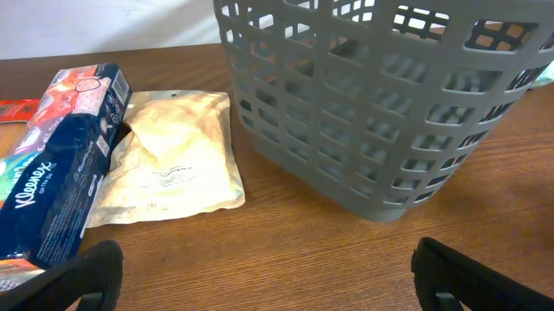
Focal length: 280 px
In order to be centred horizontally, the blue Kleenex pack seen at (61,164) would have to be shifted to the right.
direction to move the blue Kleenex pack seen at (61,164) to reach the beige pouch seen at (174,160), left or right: right
